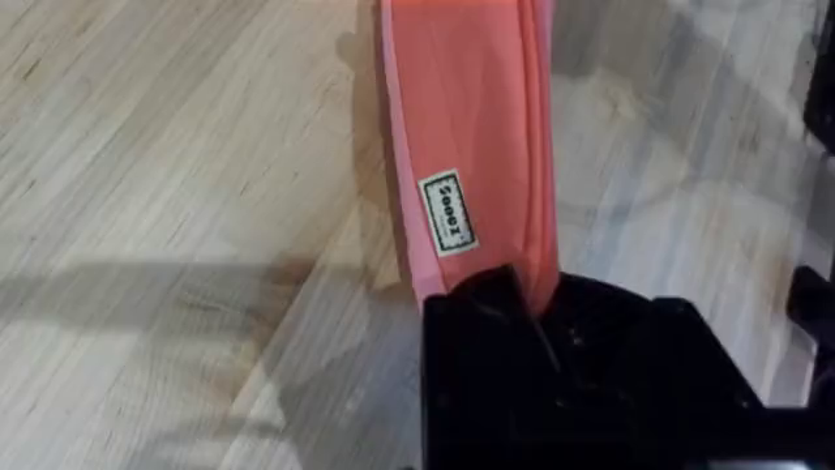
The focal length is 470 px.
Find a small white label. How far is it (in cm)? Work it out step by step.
Pixel: (445, 214)
Edge pixels: (437, 173), (458, 253)
Size in pixels = sqrt((458 - 437)**2 + (253 - 173)**2) = 83 px
Real size ~ 3.4 cm
Distance from the camera = focal length * real size / size in pixels = 470 * 3.4 / 83 = 19.3 cm
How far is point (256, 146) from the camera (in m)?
0.232
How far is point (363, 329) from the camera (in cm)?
23.6
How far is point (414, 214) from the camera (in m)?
0.203
